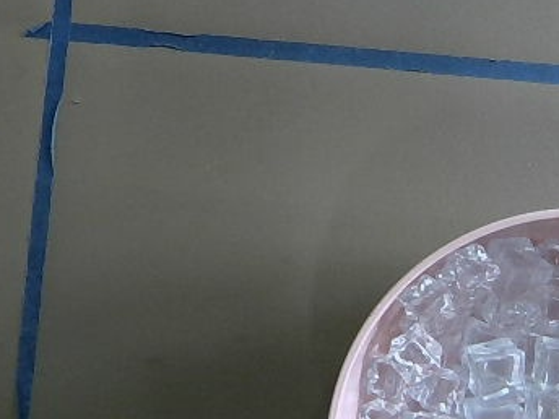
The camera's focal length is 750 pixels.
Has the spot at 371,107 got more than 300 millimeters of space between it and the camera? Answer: Yes.
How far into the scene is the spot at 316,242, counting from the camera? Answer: 40.1 centimeters.
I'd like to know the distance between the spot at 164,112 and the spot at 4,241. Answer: 11.2 centimeters.
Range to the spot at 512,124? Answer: 39.1 centimeters.
